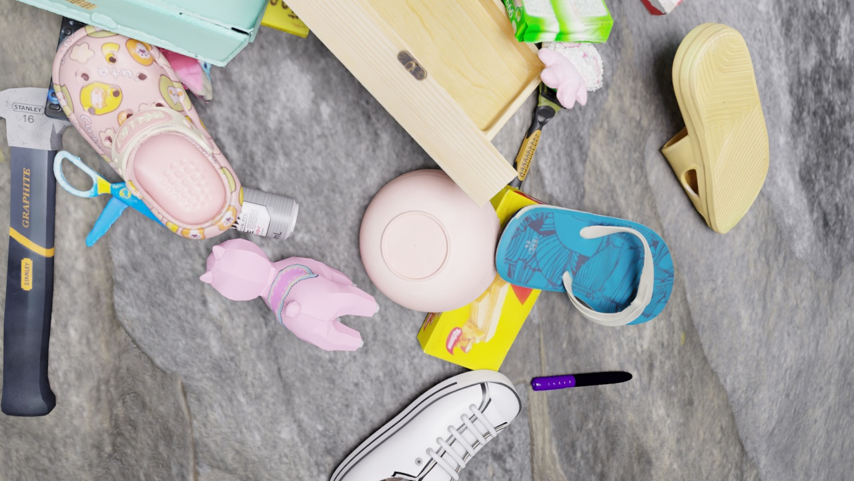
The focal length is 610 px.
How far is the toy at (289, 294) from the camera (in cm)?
59.7
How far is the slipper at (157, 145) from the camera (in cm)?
50.5
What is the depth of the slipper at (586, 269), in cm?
65.6
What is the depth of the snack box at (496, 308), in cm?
67.1
